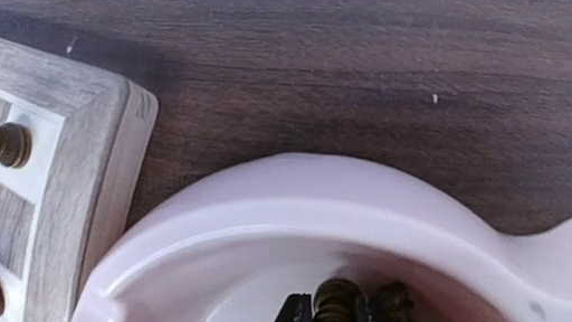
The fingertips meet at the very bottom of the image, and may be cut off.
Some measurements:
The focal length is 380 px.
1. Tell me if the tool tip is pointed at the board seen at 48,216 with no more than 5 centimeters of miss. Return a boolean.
False
